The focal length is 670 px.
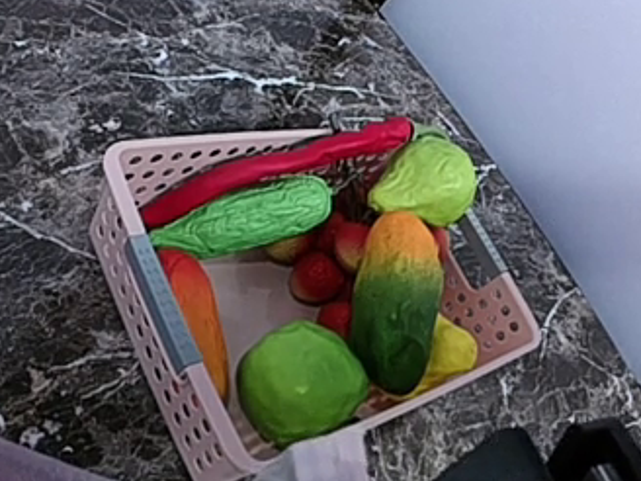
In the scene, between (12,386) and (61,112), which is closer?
(12,386)

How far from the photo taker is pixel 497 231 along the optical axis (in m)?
0.705

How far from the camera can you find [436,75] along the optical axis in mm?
897

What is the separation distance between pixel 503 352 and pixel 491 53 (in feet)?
1.565

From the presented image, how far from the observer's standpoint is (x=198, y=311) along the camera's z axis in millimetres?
387

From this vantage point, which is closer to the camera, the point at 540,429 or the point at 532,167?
the point at 540,429

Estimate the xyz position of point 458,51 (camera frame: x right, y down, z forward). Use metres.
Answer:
(0.182, -0.255, 0.866)

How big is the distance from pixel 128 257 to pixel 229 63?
0.320 metres

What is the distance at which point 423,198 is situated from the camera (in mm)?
481

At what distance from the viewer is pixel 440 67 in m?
0.888

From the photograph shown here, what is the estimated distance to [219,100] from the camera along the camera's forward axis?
1.915ft

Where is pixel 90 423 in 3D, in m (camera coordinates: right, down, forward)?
(-0.135, 0.105, 0.367)

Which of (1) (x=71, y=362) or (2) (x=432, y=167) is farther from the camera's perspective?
(2) (x=432, y=167)

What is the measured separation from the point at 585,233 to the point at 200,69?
1.636ft

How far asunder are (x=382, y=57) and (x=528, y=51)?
0.615ft

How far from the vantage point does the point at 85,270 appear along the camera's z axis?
0.422 m

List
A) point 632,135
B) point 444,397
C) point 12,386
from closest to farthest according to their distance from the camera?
point 12,386
point 444,397
point 632,135

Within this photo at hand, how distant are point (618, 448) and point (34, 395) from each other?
32.3 cm

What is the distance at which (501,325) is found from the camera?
1.675 feet

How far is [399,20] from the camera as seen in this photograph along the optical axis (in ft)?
3.016

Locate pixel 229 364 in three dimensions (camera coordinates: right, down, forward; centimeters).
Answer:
(-6.0, 8.1, 43.4)

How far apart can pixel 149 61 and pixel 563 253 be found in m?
0.548

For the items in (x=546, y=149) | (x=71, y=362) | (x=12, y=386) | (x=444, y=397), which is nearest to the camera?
(x=12, y=386)
